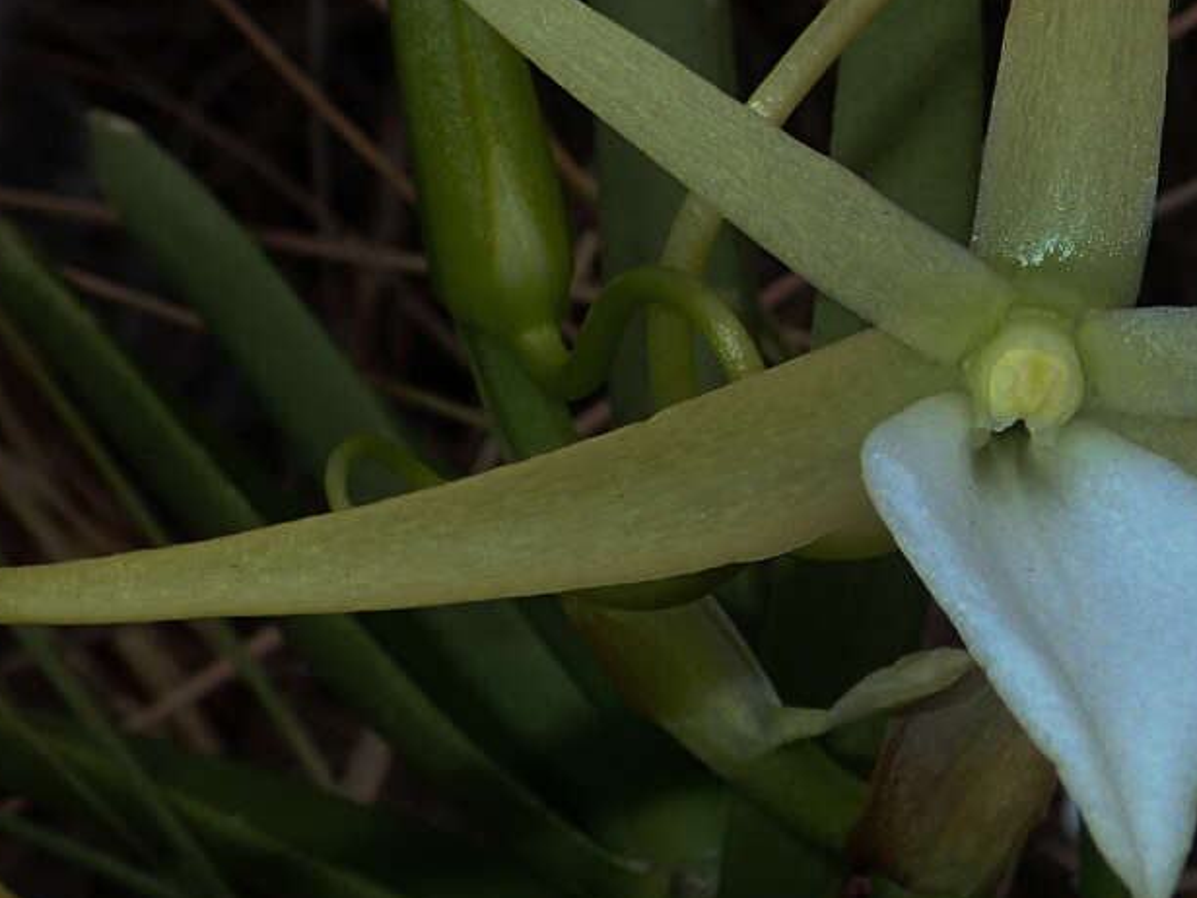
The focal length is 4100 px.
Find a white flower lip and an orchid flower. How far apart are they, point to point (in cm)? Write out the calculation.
White flower lip: pixel (1089, 609), depth ~ 14.3 cm
Orchid flower: pixel (1058, 411), depth ~ 14.9 cm
Difference across the image ~ 0.7 cm
Depth difference = 14.9 - 14.3 = 0.6 cm
Total distance = sqrt(difference across the image**2 + depth difference**2) = sqrt(0.7**2 + 0.6**2) = 0.9 cm
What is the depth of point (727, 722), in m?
0.169
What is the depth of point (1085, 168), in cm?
15.2
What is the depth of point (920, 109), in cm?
18.8
